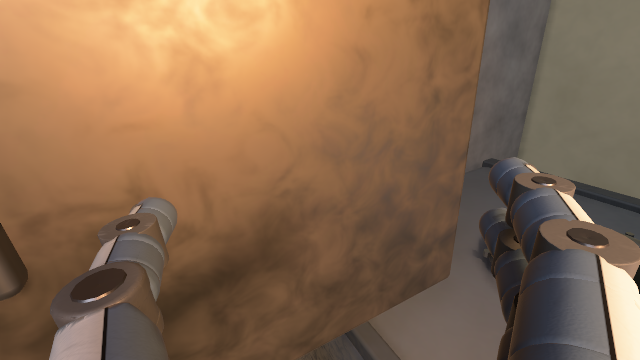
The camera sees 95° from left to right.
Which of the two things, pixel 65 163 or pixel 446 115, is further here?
pixel 446 115

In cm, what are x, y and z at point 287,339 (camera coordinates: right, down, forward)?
(-4.5, 22.0, 40.7)

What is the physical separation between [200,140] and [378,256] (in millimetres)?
303

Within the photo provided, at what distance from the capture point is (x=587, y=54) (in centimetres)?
161.2

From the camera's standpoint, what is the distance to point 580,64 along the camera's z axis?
1.648 metres

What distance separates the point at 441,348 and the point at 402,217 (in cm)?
40.8

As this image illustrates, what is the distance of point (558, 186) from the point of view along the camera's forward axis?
91 mm

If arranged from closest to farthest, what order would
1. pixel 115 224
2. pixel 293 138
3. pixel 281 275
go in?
pixel 115 224 → pixel 293 138 → pixel 281 275

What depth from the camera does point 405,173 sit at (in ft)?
1.352

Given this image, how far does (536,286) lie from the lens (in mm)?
57

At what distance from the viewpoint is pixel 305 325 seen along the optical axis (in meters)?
0.415

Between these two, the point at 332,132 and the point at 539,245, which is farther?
the point at 332,132

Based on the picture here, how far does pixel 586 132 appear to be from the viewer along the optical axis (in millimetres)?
1697

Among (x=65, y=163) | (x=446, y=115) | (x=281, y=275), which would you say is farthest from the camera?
(x=446, y=115)

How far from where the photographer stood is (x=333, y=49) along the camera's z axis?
0.988ft

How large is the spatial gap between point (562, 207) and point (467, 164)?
1.938 meters

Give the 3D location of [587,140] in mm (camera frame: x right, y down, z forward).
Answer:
(1542, -228, 1701)

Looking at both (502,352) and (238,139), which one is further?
(238,139)

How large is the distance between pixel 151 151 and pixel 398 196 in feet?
1.017

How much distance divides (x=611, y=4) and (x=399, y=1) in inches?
76.15

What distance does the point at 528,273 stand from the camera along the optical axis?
64mm

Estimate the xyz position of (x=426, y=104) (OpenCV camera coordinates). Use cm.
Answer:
(14.0, -9.9, 38.9)

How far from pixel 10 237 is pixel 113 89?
137 mm
